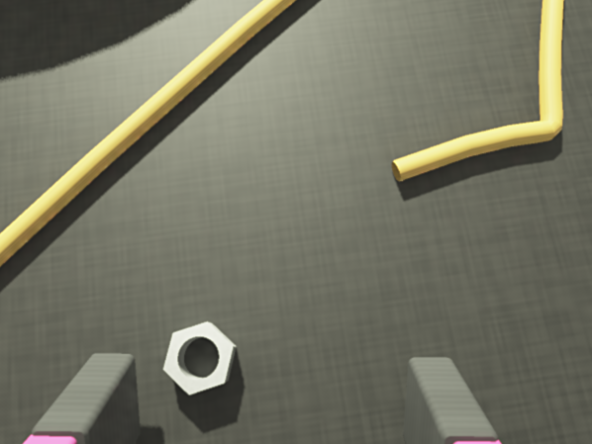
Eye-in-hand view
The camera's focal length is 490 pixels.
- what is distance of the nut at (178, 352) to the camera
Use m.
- 0.10 m
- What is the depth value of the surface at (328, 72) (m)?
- 0.13 m
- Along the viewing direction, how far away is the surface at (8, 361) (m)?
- 0.11 m
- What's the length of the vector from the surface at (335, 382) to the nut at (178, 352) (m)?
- 0.03 m
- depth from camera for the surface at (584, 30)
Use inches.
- 5 in
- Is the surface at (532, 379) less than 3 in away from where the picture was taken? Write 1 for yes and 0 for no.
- 0
